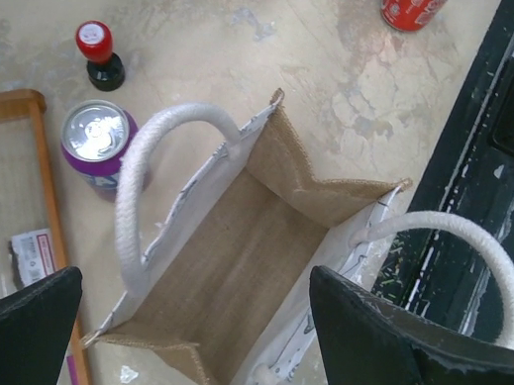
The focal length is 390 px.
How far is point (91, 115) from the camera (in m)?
0.313
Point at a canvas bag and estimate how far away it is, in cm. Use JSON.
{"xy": [214, 299], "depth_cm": 39.3}
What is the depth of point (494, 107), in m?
0.465
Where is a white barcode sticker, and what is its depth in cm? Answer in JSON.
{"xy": [31, 247], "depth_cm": 37.4}
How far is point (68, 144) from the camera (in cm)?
30.7
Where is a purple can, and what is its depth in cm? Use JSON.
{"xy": [99, 131], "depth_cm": 30.9}
